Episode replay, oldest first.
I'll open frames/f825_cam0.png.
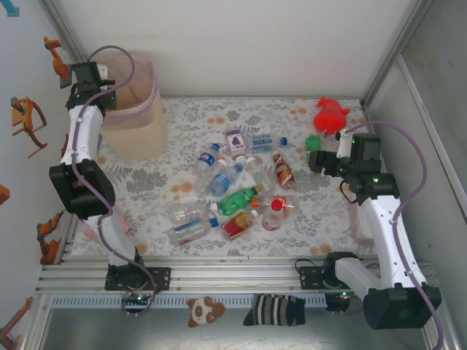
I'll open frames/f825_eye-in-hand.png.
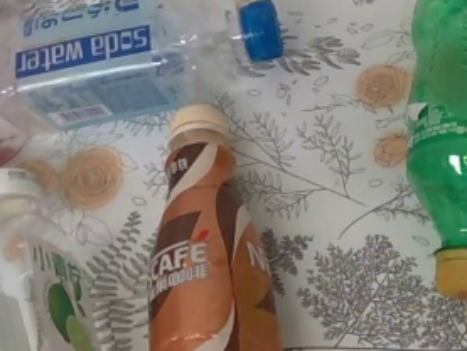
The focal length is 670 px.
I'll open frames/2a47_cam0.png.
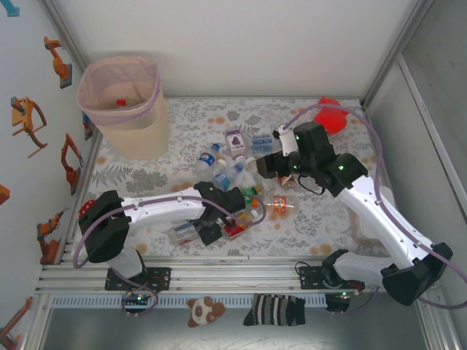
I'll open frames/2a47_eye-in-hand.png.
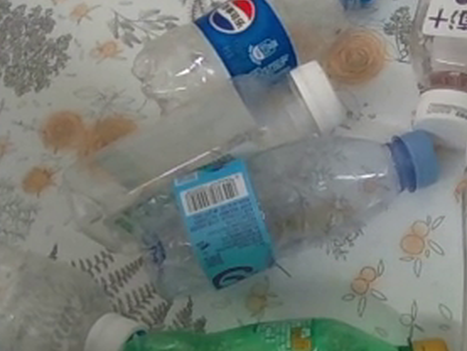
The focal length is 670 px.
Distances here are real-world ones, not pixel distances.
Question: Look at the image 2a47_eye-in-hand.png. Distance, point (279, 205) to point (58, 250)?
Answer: They're about 17.0 centimeters apart.

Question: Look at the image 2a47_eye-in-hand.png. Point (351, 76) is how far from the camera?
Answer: Its depth is about 41.3 centimeters.

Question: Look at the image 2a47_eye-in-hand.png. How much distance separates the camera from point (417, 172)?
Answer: About 34.6 centimeters from the camera.

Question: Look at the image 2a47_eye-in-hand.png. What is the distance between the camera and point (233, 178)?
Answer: That's 33.2 centimeters.

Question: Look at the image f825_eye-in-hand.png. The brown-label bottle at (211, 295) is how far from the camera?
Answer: The brown-label bottle at (211, 295) sits about 28.4 centimeters away.

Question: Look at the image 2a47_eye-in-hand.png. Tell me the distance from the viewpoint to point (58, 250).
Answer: The camera is 44.2 centimeters from point (58, 250).

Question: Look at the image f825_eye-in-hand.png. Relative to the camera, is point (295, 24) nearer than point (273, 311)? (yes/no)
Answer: No.

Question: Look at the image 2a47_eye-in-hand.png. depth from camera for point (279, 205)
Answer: Estimated at 34.6 centimeters.

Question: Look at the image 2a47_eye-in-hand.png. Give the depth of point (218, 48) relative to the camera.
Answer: Close to 38.1 centimeters.

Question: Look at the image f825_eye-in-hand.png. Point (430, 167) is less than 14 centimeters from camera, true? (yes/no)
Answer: No.

